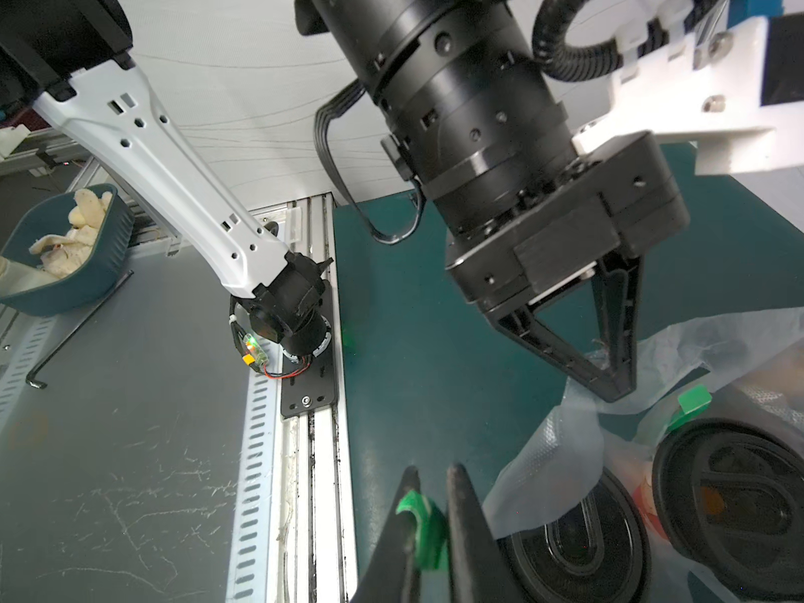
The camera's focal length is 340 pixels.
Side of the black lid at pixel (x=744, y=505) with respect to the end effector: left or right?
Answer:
Right.
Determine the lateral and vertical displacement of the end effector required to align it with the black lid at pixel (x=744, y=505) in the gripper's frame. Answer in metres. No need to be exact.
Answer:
Right: 0.18 metres, down: 0.10 metres.
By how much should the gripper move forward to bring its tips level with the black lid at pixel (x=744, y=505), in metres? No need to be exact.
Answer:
0.06 metres.
